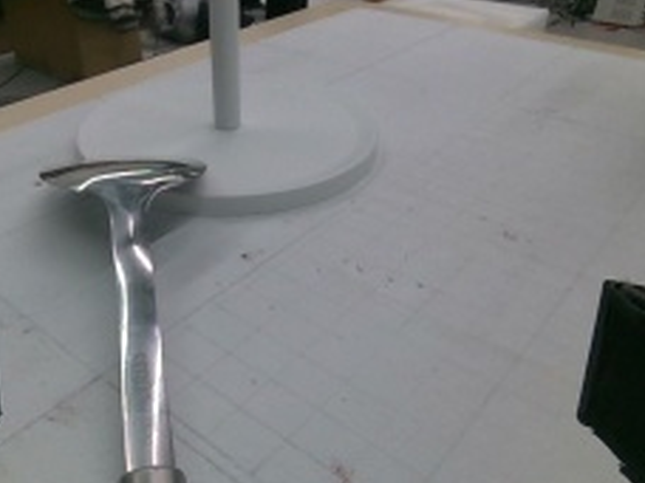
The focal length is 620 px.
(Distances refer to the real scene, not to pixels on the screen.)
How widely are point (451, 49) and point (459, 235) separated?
13.83 inches

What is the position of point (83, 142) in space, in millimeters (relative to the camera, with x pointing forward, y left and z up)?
(395, 160, 67)

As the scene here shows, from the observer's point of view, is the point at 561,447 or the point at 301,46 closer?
the point at 561,447

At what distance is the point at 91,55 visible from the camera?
7.208 ft

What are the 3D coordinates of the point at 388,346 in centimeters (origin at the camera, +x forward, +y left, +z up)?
(27.3, -2.8, -4.6)

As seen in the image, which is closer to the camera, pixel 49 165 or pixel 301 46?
pixel 49 165

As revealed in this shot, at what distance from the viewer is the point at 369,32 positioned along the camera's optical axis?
68.8 cm

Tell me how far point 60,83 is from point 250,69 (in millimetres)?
2035

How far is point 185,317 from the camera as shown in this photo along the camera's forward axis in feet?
0.909

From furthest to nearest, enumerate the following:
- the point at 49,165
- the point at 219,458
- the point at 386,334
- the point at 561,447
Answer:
1. the point at 49,165
2. the point at 386,334
3. the point at 561,447
4. the point at 219,458

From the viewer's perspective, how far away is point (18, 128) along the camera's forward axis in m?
0.439

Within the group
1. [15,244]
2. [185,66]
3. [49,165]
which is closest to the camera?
[15,244]

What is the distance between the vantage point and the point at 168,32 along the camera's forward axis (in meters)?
2.568

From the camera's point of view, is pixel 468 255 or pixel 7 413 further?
pixel 468 255

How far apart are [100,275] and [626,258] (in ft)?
0.893

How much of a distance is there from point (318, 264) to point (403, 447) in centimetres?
11.5

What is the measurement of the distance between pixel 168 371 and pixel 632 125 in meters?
0.409

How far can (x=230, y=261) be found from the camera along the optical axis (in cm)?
31.6

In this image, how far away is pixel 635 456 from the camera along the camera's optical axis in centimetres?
8.8

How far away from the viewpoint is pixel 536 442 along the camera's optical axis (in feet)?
0.777

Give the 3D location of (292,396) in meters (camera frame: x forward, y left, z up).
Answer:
(0.244, 0.012, -0.062)

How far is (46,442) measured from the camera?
21.2 centimetres

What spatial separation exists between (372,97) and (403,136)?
3.05 inches
